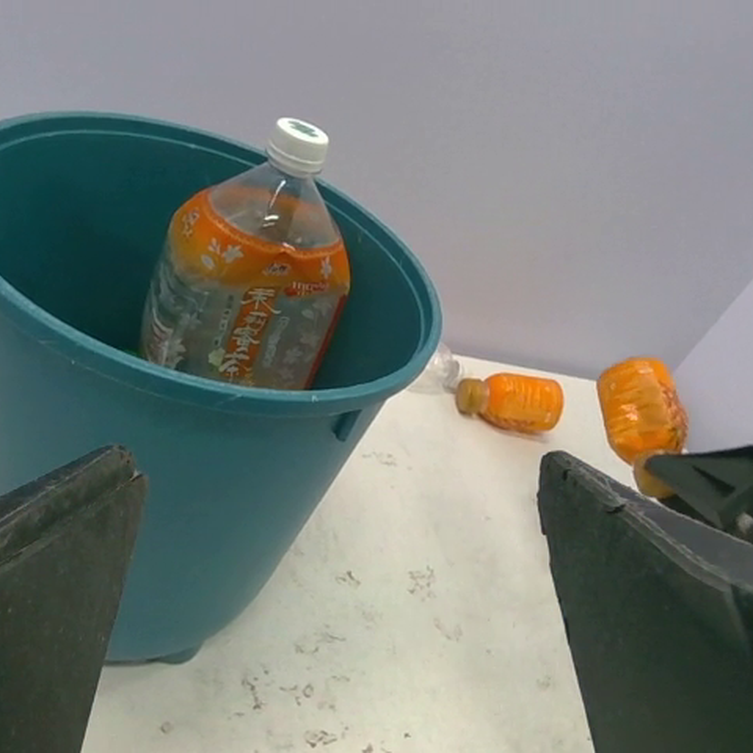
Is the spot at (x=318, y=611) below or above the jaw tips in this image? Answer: below
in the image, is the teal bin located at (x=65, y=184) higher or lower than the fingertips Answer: higher
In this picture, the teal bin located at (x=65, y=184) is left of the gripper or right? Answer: left
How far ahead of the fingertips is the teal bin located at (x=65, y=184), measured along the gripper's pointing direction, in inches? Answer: 10 inches
